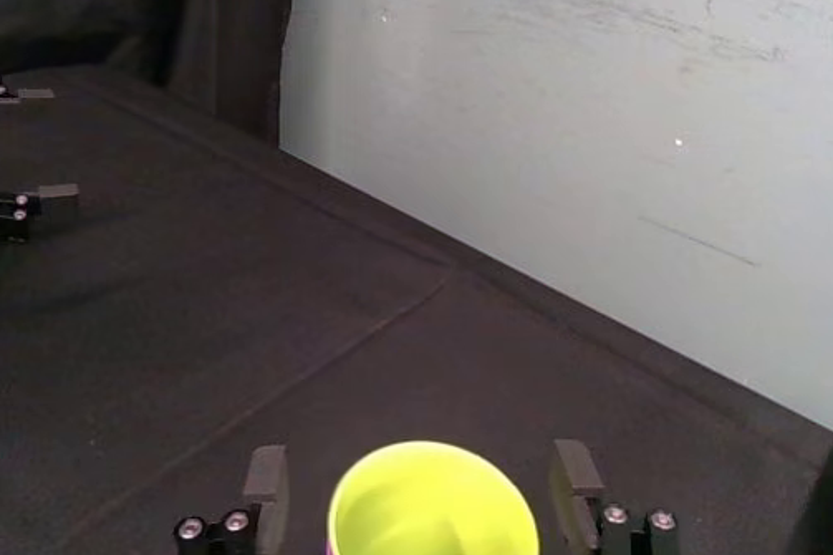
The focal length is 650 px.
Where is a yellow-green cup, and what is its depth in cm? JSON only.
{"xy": [428, 521], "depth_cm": 22.3}
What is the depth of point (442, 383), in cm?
38.2
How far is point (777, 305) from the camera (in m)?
0.608
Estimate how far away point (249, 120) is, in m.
0.843
